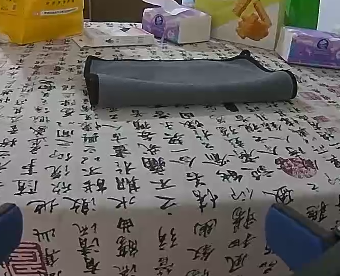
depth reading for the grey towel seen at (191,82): 20.9 inches
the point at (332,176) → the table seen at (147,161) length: 7.3 inches
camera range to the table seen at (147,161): 14.3 inches
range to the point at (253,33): 32.6 inches
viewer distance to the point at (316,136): 17.3 inches
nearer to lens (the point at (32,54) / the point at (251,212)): the point at (251,212)
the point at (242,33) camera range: 33.2 inches
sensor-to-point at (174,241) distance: 12.2 inches
